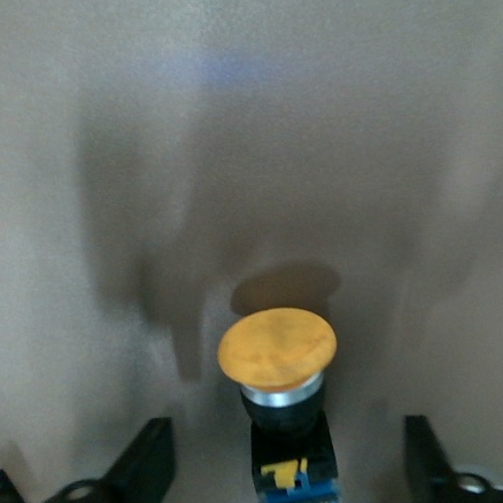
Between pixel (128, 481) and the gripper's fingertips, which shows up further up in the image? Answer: the gripper's fingertips
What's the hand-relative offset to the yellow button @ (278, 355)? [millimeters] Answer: 2 mm to the left, then 34 mm up, then 18 mm back
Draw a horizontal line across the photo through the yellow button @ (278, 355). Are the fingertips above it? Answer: no
